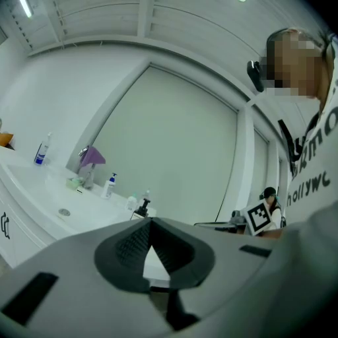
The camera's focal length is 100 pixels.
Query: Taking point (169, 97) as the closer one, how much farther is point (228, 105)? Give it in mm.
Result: 307 mm
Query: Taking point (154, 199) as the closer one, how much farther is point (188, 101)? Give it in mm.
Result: 267 mm
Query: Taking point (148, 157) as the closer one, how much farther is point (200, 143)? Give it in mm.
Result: 194 mm
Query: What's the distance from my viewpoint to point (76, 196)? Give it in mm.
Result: 419 mm
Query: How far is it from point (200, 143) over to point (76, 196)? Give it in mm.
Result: 1198 mm
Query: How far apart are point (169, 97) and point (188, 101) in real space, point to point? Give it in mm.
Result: 246 mm
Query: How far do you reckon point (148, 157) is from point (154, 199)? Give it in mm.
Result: 393 mm
